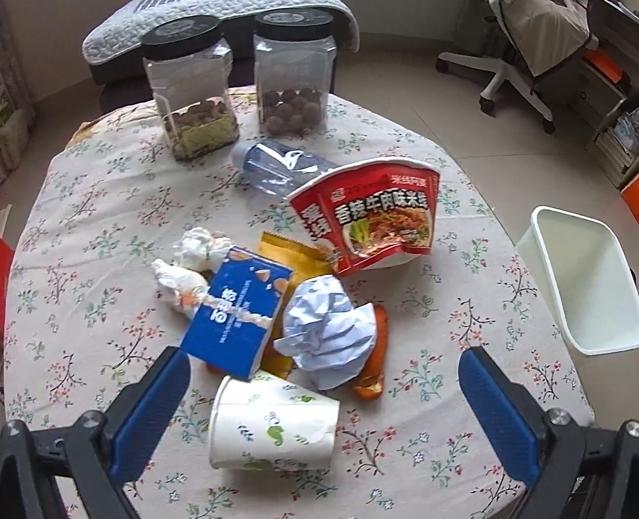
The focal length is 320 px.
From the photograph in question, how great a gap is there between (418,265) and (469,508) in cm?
24.4

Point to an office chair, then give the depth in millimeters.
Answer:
[496,85], 980 millimeters

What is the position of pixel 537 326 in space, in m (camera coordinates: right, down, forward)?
(0.235, 0.073, 0.284)

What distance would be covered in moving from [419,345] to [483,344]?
0.07m

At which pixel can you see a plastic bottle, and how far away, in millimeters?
(275, 167), 320 millimeters

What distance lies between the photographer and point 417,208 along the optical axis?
10.46 inches

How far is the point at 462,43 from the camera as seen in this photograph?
1.17m

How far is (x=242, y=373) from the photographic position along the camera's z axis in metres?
0.21

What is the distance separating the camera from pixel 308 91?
14.25 inches

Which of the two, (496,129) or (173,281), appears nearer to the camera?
(173,281)

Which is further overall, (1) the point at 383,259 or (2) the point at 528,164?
(2) the point at 528,164

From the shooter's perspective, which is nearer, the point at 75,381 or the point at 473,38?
the point at 75,381

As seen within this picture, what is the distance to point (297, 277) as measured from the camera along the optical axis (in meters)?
0.29

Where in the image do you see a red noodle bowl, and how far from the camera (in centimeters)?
[374,214], 26.2 centimeters

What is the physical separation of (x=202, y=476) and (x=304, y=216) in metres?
0.24

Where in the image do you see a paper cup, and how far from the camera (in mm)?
(275, 427), 183 mm

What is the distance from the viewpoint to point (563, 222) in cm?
38.9

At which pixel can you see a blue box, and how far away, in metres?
[238, 313], 0.227 metres

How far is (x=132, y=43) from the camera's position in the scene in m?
0.44

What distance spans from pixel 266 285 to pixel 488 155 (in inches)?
35.55

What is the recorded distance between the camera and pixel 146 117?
40.0 centimetres

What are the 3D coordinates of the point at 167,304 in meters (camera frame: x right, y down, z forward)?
(-0.141, 0.042, 0.273)
